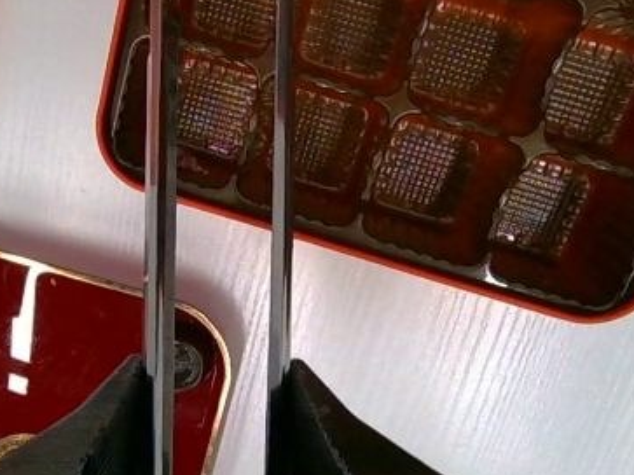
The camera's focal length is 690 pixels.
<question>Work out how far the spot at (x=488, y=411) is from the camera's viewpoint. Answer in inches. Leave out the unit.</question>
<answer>11.4</answer>
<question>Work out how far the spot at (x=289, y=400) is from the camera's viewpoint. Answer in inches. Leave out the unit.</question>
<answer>5.0</answer>
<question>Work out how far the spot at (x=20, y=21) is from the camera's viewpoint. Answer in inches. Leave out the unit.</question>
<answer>10.3</answer>
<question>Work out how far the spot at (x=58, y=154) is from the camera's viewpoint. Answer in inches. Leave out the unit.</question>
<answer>10.8</answer>
